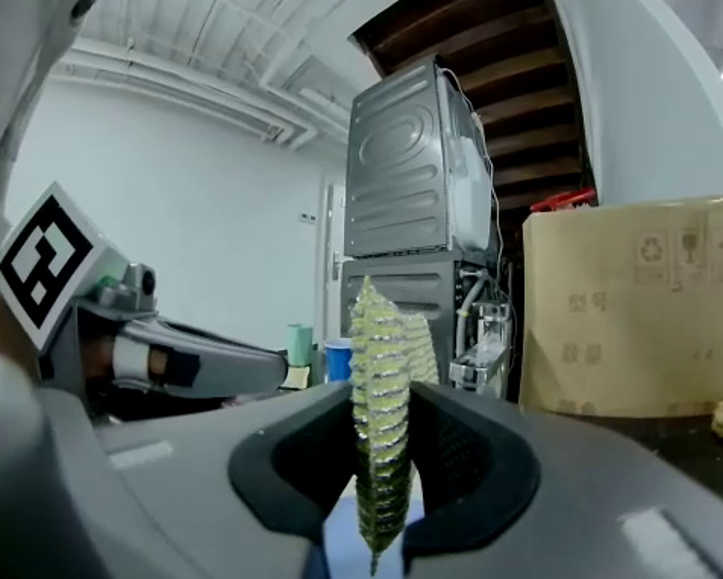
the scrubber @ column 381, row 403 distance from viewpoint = 3.0 inches
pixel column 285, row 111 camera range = 66.2 inches
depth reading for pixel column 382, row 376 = 3.0 inches
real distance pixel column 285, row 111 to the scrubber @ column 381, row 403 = 93.7 inches
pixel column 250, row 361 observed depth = 5.1 inches
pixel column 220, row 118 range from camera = 63.8 inches
